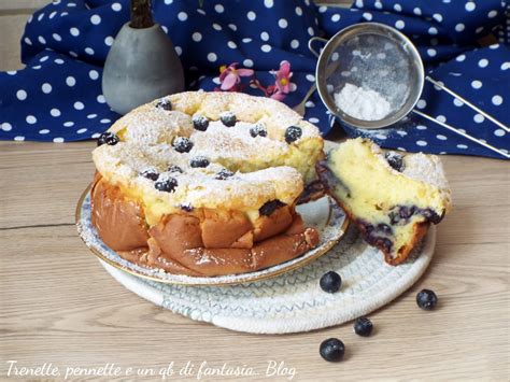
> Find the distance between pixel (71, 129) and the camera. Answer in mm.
1023 millimeters, roughly.
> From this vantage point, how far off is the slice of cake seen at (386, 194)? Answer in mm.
I'd estimate 809 millimeters.
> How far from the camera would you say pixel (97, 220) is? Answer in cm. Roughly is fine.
Looks like 81 centimeters.
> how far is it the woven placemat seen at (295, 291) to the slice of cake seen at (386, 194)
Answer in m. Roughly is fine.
0.09 meters or so.
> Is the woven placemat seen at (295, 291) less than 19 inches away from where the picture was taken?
nope
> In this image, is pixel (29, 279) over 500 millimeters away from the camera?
yep
